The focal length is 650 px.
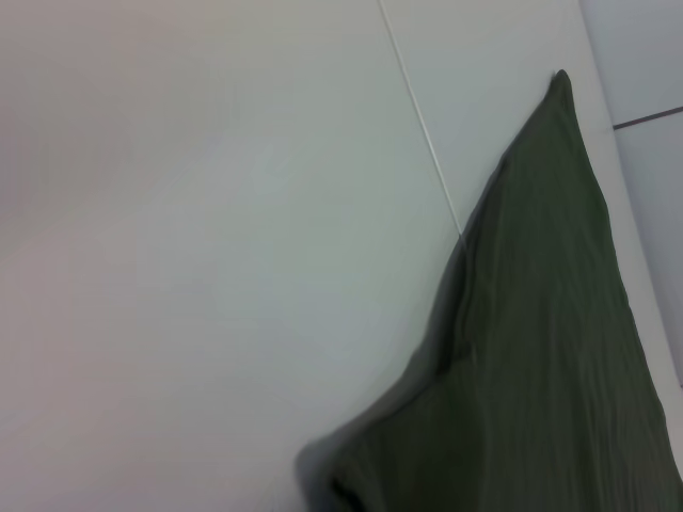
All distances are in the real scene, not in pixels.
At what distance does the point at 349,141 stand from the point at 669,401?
682 millimetres

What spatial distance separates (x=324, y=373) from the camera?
0.207 meters

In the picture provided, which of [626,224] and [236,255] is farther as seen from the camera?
[626,224]

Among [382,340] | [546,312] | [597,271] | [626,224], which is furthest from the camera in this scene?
[626,224]

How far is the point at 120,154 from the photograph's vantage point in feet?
0.506

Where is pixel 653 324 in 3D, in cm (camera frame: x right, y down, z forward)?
(39.0, 7.9, 80.3)

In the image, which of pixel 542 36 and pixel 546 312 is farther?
pixel 542 36

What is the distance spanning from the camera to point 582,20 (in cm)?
76.8

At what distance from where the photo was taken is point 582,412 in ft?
1.436

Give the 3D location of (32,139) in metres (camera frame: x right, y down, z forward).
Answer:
(-0.062, -0.025, 0.136)

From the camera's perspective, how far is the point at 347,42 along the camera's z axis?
264 mm

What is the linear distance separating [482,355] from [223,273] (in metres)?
0.146

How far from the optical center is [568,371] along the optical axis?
1.413 ft

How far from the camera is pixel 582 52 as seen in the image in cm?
73.4

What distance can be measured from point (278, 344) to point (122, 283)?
0.056m

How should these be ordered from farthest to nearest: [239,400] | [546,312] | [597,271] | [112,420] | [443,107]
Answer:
1. [597,271]
2. [546,312]
3. [443,107]
4. [239,400]
5. [112,420]

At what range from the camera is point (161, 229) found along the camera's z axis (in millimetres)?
161

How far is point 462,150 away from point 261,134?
0.181 m

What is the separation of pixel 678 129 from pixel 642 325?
24.4cm

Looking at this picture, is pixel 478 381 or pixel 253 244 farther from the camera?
pixel 478 381

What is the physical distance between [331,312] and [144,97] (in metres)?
0.091

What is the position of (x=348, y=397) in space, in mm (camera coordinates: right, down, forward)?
(5, 45, 216)

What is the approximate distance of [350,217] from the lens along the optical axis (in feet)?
0.787
